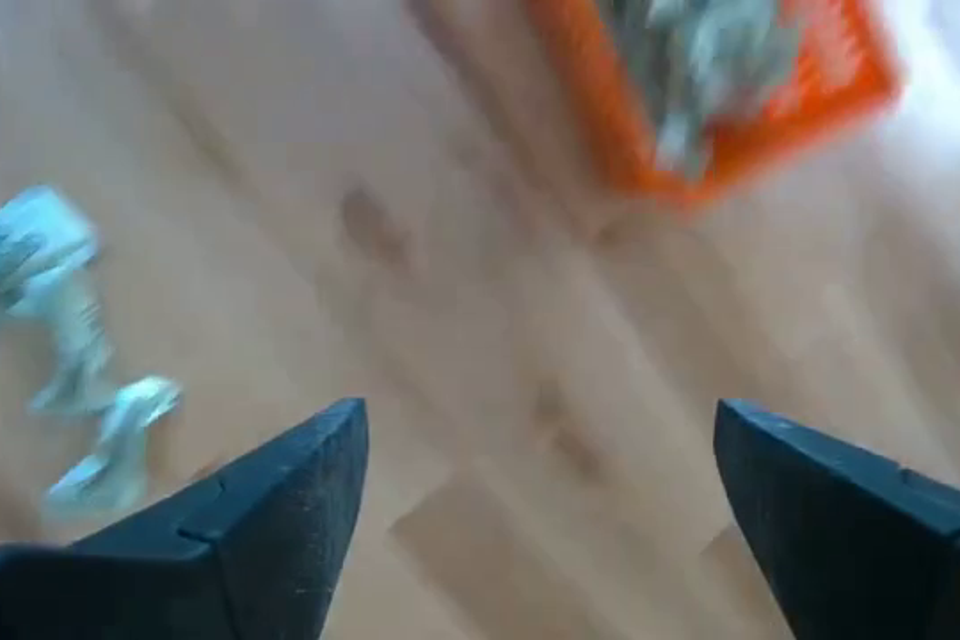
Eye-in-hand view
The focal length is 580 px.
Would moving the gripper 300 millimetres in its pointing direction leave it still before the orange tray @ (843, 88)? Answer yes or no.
No
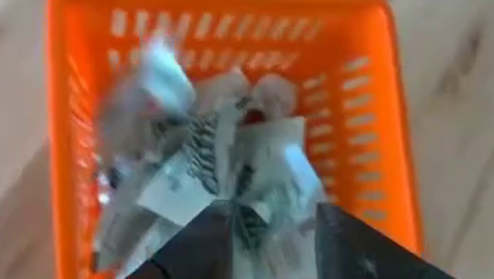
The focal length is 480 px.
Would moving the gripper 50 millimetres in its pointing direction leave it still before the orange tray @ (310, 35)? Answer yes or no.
Yes
